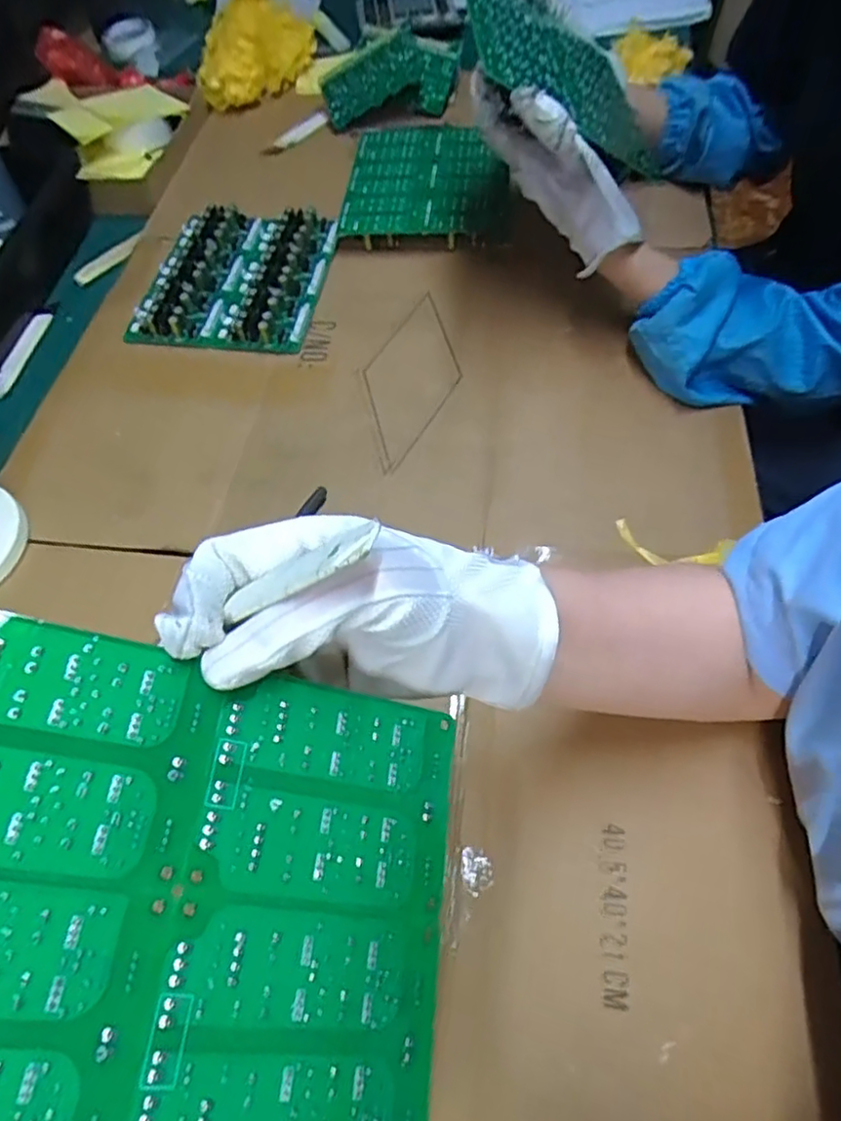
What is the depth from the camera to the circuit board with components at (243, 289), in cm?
67.3
